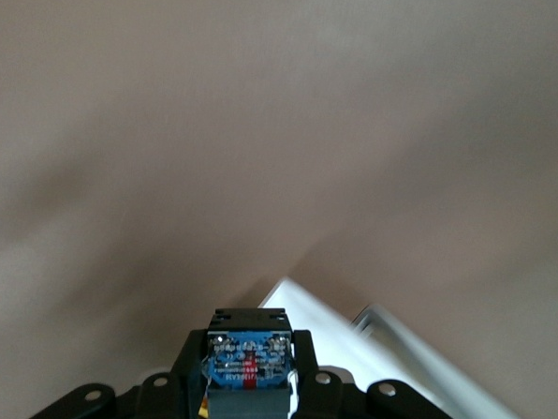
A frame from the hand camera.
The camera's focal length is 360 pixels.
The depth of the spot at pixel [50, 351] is 34 cm.
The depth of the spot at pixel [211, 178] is 33 cm.
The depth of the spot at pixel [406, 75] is 34 cm.
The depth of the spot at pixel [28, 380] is 34 cm.
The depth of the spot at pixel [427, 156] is 35 cm.
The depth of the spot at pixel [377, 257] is 36 cm.
